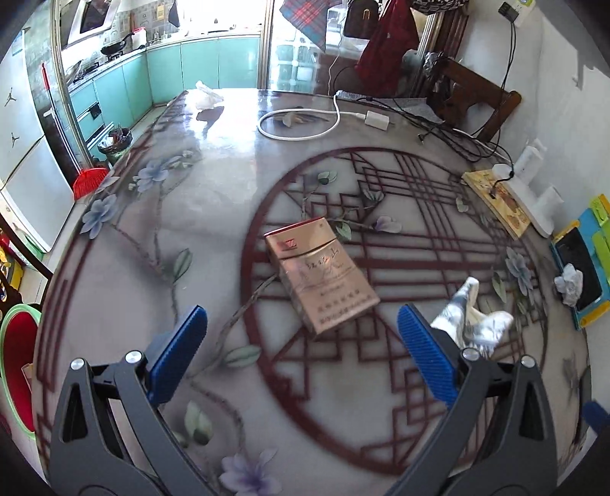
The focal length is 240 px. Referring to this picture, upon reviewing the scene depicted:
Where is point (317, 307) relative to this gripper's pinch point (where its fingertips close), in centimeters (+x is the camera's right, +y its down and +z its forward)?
(1.0, 1.2, 2.7)

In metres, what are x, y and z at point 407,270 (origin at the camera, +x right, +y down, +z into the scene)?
(0.101, 0.030, 0.212)

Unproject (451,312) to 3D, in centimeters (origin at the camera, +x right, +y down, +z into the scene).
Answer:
(11.1, 5.5, 14.5)

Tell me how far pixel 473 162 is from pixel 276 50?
33.08 inches

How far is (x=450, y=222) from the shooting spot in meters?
0.263

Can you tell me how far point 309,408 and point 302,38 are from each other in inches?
41.49

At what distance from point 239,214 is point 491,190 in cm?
41.3

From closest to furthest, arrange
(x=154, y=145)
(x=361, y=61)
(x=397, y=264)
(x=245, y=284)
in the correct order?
(x=245, y=284)
(x=397, y=264)
(x=154, y=145)
(x=361, y=61)

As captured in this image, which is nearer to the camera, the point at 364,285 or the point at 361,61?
the point at 364,285

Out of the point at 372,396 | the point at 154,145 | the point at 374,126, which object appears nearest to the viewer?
the point at 372,396

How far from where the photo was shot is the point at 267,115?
35.8 cm

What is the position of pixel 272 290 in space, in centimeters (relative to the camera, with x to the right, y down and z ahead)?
(-2.6, 4.1, 18.5)

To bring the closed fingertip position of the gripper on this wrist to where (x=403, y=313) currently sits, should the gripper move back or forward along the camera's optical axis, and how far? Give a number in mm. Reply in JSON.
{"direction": "back", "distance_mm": 29}

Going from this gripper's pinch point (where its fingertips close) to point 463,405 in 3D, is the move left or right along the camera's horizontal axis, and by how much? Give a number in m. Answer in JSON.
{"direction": "right", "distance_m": 0.044}

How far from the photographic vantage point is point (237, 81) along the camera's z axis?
1.927 meters

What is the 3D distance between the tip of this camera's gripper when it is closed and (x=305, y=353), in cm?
5.6

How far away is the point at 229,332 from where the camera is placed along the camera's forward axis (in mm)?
159

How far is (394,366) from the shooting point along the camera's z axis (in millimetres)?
156

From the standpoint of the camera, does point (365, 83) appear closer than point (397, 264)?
No

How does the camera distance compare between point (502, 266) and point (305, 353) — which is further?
point (502, 266)

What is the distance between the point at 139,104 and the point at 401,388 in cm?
278.5

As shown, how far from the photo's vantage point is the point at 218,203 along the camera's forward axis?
23.1 centimetres

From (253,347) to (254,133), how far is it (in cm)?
29.2

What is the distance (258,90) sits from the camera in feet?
1.427

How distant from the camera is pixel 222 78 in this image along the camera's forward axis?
1.870 meters

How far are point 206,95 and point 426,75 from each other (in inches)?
34.15

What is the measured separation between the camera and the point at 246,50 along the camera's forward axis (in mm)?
1656
